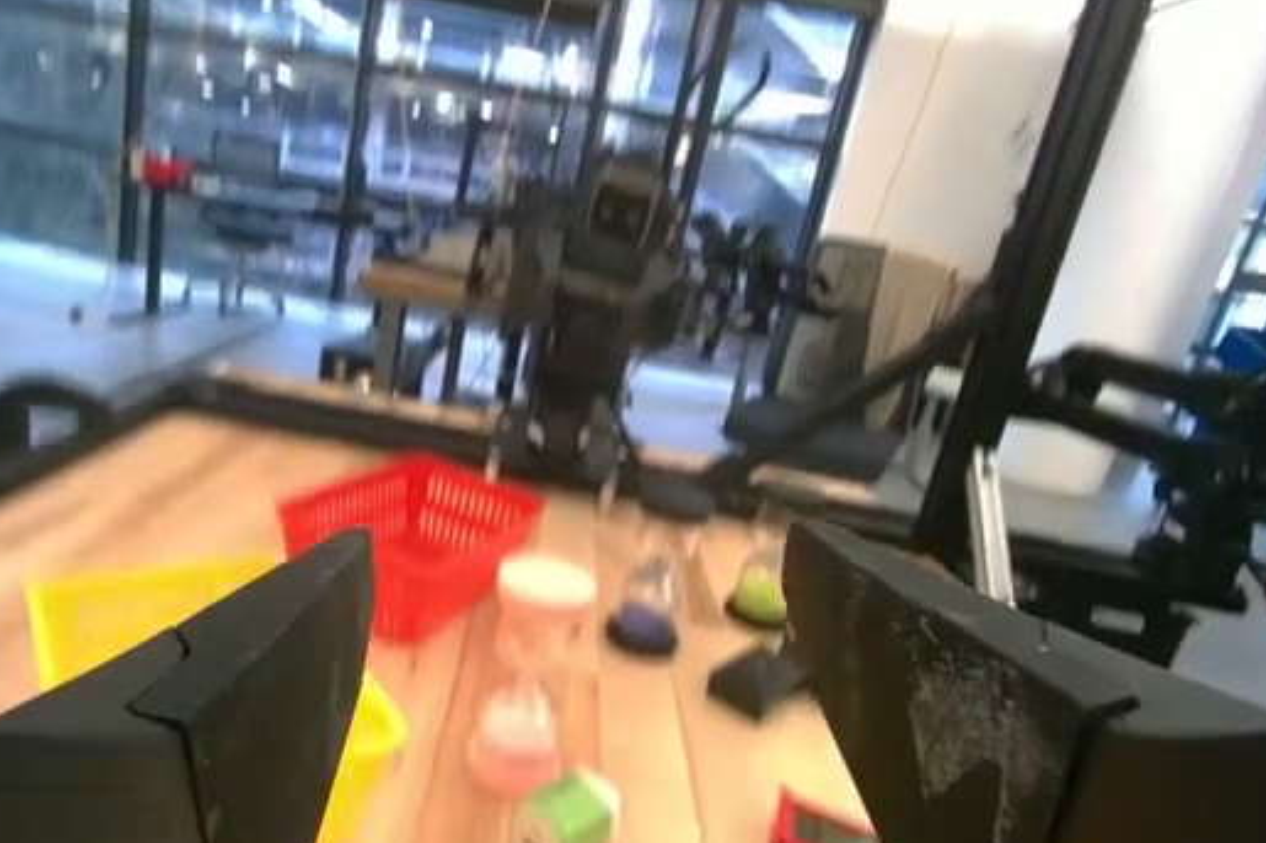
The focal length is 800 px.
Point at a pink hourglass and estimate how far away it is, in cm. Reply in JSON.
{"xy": [546, 588], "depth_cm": 33.4}
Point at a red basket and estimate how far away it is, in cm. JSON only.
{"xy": [448, 522], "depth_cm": 57.5}
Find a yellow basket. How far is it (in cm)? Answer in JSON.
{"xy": [99, 610], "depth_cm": 35.2}
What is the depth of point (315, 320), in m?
4.989
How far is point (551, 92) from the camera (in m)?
4.320
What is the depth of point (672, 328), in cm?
54.8
